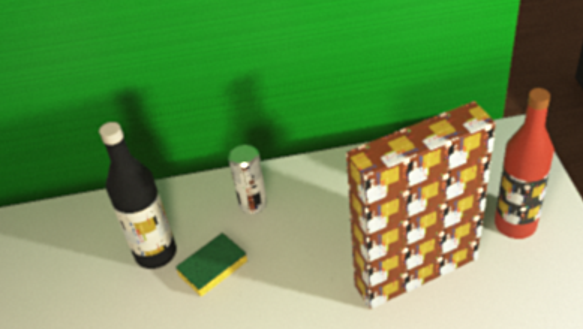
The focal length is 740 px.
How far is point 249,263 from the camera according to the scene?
1.30m

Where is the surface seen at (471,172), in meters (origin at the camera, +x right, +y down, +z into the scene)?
(0.267, 0.012, 1.082)

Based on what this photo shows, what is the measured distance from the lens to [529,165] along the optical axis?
1.15 metres

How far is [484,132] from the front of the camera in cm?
103.2

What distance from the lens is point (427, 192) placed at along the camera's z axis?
1.07m

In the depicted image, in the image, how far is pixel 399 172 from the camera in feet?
3.31

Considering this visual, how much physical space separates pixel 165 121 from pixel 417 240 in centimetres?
66.1

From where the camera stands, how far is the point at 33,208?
1.45m

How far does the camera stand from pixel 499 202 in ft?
4.11

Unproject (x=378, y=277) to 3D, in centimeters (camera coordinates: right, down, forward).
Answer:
(13.8, 17.8, 115.8)

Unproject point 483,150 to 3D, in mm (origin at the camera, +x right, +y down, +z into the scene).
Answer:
(279, -20, 1059)

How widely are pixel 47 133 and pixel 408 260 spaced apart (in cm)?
80.9

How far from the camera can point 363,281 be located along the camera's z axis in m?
1.18

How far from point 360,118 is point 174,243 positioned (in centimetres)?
53.8

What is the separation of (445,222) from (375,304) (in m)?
0.19

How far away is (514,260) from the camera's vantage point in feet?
4.09
